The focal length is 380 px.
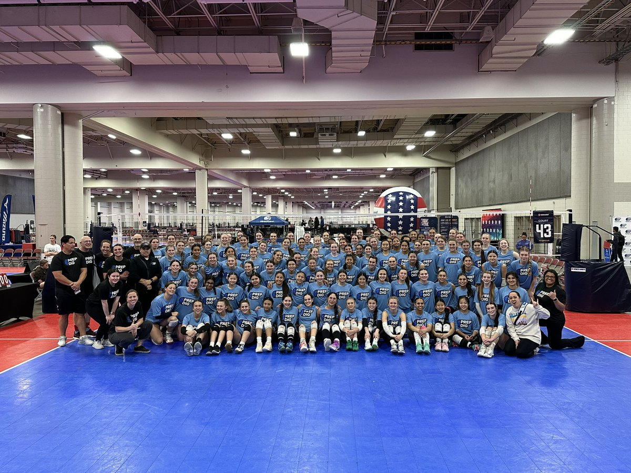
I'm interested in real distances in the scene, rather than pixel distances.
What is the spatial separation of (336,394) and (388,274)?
352 cm

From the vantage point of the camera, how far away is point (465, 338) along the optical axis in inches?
277

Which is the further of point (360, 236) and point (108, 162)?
point (108, 162)

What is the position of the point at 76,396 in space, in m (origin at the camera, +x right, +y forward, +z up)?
(-3.21, 5.10, -2.15)

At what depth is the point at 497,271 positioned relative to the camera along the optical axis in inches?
303

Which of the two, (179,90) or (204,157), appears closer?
(179,90)

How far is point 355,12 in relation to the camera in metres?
7.61

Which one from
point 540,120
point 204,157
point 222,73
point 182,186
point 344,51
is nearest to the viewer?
point 344,51

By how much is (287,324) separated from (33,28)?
28.2 ft

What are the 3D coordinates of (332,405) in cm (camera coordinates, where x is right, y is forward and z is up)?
(21, 478, -213)

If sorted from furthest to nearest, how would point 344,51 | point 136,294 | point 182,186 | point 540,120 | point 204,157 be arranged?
point 182,186, point 204,157, point 540,120, point 344,51, point 136,294

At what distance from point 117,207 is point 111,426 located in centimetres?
5573

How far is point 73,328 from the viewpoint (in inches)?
345

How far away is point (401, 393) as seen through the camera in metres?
5.11

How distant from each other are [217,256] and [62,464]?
18.3 feet

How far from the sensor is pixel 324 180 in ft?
102

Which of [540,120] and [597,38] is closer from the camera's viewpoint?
[597,38]

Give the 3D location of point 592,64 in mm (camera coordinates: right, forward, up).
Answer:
(7982, 10914, 4940)

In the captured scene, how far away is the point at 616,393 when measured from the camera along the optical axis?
5137 millimetres

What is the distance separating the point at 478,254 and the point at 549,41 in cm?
561

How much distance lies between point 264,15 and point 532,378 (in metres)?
9.82

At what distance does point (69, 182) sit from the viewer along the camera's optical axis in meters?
11.4

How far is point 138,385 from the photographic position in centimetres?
544
